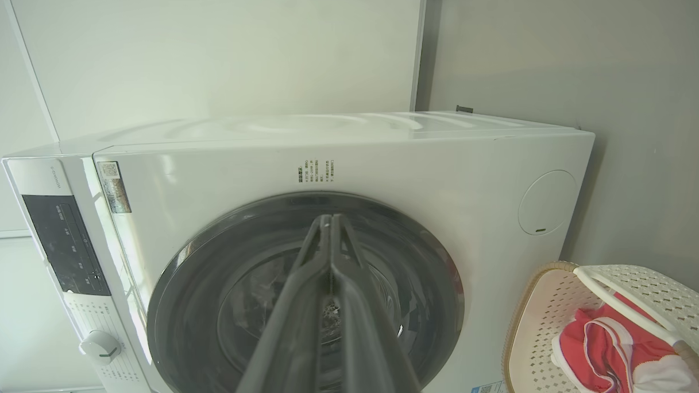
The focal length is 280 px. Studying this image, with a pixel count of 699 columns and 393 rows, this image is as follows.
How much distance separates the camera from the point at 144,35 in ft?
2.496

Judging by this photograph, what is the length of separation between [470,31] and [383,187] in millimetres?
640

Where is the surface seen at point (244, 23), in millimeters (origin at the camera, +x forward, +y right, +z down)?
(799, -286, -475)

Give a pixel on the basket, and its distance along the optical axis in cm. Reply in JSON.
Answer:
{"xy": [535, 333], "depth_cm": 44.2}

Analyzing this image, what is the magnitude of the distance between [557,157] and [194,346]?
0.610 metres

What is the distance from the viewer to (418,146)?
386 millimetres

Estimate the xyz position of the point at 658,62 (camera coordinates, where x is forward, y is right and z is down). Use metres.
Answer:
(0.364, 0.400, -0.175)

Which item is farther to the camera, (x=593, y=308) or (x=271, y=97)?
(x=271, y=97)

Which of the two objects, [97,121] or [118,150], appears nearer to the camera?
[118,150]

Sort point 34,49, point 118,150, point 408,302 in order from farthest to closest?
1. point 34,49
2. point 408,302
3. point 118,150

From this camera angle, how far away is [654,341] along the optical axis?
0.293m

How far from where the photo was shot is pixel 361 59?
88.5cm

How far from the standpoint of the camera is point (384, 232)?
0.396m

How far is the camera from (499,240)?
0.448 m

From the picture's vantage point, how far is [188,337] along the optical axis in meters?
0.394

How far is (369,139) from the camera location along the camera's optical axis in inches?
15.20

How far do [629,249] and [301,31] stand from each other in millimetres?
881

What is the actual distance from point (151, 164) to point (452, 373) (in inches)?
24.23
